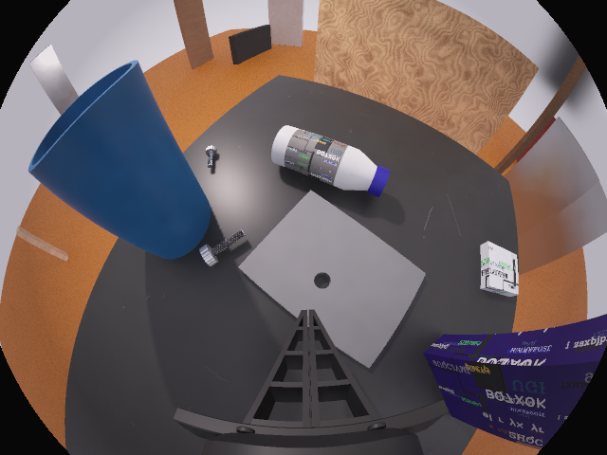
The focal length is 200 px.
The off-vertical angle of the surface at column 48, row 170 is 0 degrees.
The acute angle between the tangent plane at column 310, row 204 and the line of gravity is 90 degrees.
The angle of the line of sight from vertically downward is 24 degrees.
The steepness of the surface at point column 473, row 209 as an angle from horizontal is 0 degrees.
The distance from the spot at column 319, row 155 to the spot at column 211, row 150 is 13.4 cm.
